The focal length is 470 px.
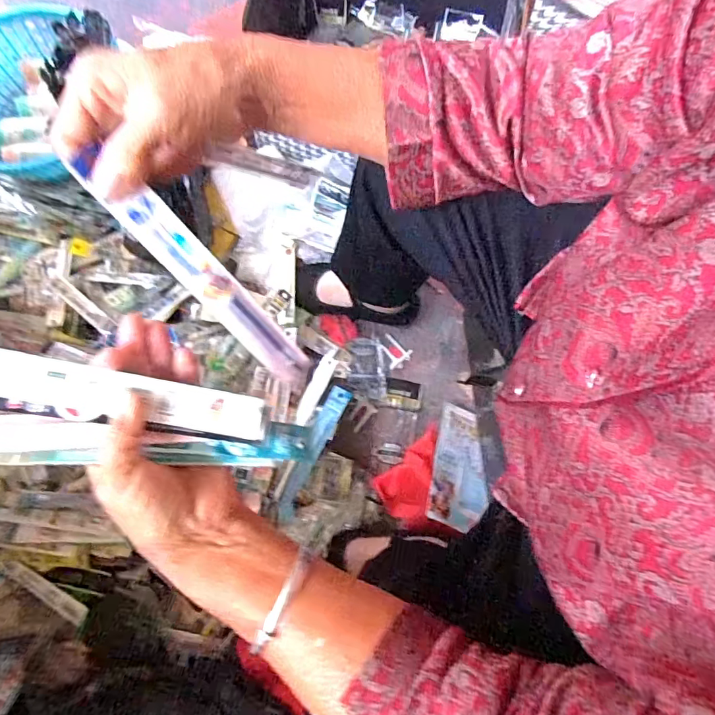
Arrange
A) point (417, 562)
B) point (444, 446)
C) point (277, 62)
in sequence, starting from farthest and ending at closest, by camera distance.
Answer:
point (444, 446) > point (417, 562) > point (277, 62)

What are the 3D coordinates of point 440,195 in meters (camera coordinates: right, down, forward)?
(0.058, -0.114, 0.333)

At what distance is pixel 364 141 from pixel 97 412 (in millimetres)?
234

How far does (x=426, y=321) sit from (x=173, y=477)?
571 millimetres

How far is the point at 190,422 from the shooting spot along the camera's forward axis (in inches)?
10.90

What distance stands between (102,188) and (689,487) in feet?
0.969

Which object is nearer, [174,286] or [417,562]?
[417,562]

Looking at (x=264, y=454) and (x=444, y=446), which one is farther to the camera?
(x=444, y=446)

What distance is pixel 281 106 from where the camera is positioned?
27.3cm

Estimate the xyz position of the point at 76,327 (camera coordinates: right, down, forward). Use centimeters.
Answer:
(-44.3, -4.6, 72.5)

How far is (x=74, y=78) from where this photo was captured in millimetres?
227

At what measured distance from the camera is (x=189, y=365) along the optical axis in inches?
11.46

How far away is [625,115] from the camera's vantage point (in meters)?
0.233

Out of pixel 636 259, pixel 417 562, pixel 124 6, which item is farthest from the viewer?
pixel 124 6

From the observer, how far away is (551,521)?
10.05 inches

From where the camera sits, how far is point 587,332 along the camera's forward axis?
24.0 centimetres

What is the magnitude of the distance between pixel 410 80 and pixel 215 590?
1.020 ft

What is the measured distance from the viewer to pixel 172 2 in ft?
3.079

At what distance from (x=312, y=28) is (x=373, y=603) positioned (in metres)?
0.966

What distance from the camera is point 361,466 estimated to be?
0.721m

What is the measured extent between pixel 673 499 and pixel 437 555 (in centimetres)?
48.8

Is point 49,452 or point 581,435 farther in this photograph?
point 49,452

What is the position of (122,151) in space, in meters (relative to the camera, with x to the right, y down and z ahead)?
(-0.118, -0.104, 0.232)
